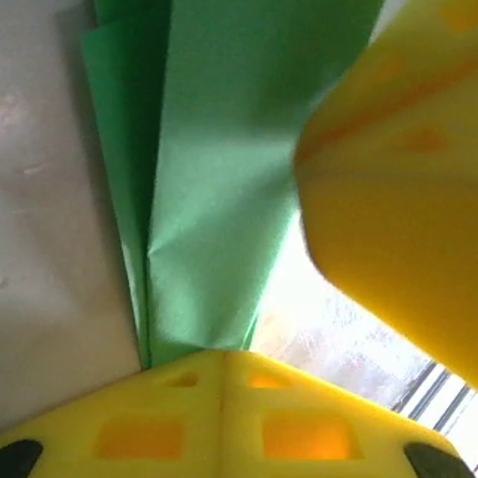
fingertips → the paper @ [241, 58] (centimetres) ... 5
